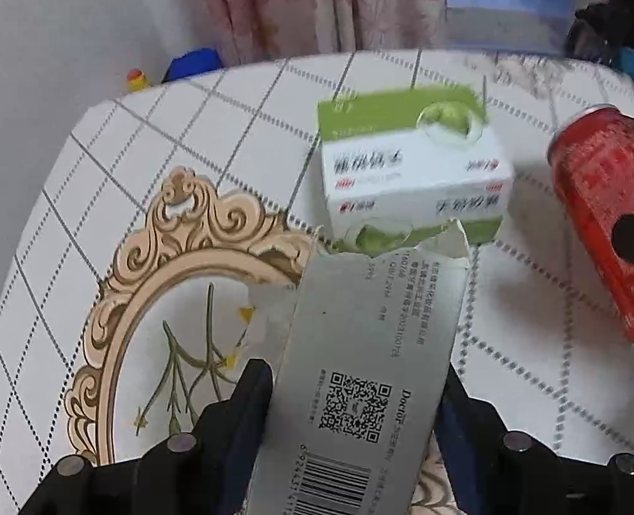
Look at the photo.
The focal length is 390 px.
1. Depth estimate for the spot at (360,195), please. (in meters) No need to be exact.
That's 0.16 metres.
2. Estimate depth: the spot at (467,207). (in meters) No need to be exact.
It's 0.17 metres away.
3. For this image, determine the depth of the spot at (555,63). (in meters) No need to be exact.
Its depth is about 0.27 metres.
4. Can you measure the spot at (467,207) to the spot at (571,340), in meters? No need to be exact.
About 0.09 metres.
5. Depth to the spot at (571,340), please. (in meters) No need to be exact.
It's about 0.17 metres away.
